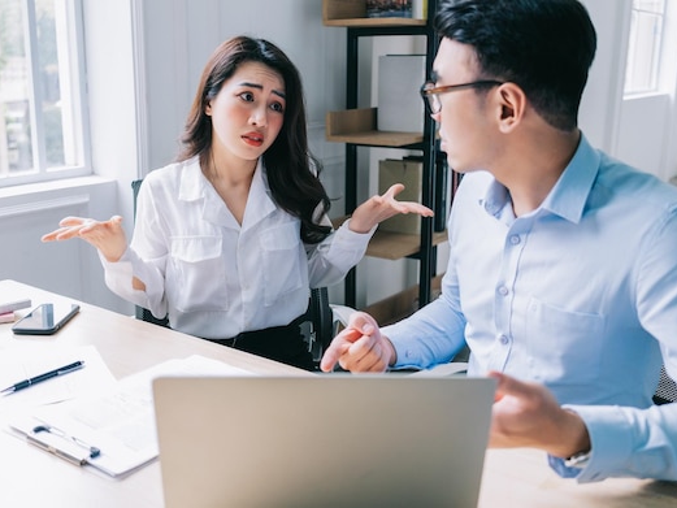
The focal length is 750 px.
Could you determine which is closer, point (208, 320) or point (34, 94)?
point (208, 320)

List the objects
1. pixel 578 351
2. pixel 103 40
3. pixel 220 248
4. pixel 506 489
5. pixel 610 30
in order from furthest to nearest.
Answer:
pixel 610 30 > pixel 103 40 > pixel 220 248 > pixel 578 351 > pixel 506 489

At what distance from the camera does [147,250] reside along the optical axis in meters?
1.83

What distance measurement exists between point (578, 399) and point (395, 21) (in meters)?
1.98

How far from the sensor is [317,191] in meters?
1.98

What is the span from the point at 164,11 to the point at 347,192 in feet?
3.87

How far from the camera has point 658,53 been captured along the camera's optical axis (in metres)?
6.60

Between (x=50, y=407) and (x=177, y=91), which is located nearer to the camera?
(x=50, y=407)

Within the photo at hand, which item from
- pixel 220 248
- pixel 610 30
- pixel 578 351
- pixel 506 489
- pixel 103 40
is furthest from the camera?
pixel 610 30

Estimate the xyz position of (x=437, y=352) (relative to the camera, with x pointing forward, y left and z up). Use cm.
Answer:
(141, -18, -18)

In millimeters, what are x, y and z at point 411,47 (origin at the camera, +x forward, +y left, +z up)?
(3490, -335, 953)

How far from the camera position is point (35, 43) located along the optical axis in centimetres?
246

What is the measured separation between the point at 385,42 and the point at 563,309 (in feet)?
8.03

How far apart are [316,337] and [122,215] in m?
1.01

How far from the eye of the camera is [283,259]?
6.20ft

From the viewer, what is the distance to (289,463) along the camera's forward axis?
736 mm

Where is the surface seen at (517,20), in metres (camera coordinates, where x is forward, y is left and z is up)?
(1.09, -0.26, 0.34)

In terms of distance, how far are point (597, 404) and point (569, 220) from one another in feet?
0.95

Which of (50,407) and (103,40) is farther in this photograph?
(103,40)

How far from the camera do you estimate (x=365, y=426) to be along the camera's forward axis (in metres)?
0.71

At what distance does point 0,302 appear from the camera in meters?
1.57

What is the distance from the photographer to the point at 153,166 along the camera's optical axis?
8.42 feet

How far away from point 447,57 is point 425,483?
0.70m
